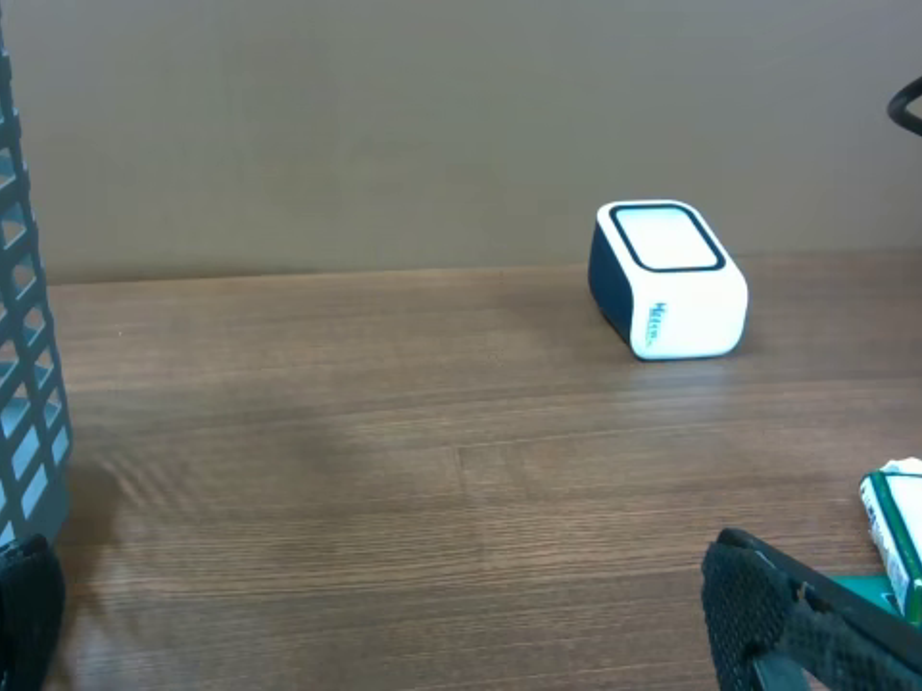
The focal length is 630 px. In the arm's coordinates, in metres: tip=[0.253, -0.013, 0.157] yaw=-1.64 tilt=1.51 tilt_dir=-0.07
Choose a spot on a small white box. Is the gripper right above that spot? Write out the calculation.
Small white box: at (667, 285)
Where the gripper would land: below the picture
Gap right in the picture ≈ 0.200 m
Gap up in the picture ≈ 0.349 m
Picture right, in the arm's axes = (cos(yaw), sin(yaw)) = (cos(-1.64), sin(-1.64)) = (-0.069, -0.998)
Picture up, in the arm's axes = (-sin(yaw), cos(yaw)) = (0.998, -0.069)
Move = gap right × picture right + gap up × picture up = 0.200 × (-0.069, -0.998) + 0.349 × (0.998, -0.069) = (0.335, -0.224) m
New position = tip + move = (0.253, -0.013) + (0.335, -0.224) = (0.588, -0.237) m
Length of the move = √(0.335² + (-0.224)²) = 0.403 m
Lined up (within 0.02 m)? 0.403 ≥ 0.02, so no
